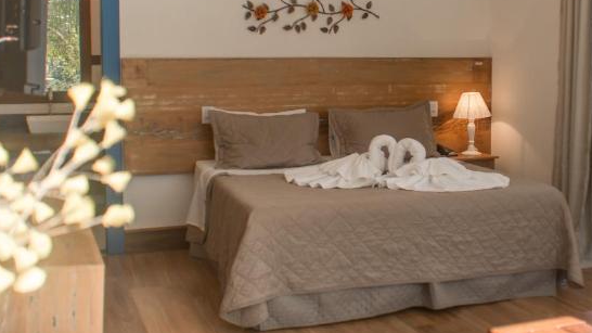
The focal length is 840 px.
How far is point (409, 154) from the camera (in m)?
4.920
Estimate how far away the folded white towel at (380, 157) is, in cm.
492.2
